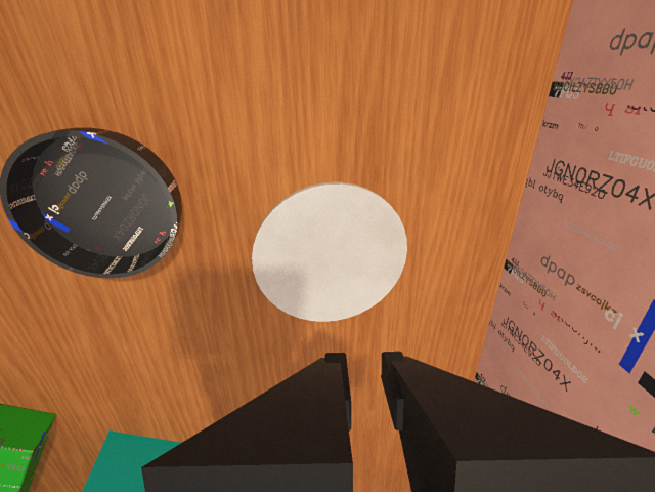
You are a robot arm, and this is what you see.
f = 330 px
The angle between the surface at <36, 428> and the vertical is 0 degrees.
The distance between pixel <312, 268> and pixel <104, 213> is 11 centimetres.
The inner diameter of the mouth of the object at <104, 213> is 7 centimetres.
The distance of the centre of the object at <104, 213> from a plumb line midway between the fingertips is 11 centimetres.
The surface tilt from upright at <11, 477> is 90 degrees.
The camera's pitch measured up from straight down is 29 degrees.
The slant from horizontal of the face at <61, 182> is 0 degrees.
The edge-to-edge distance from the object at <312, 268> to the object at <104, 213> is 4 centimetres.
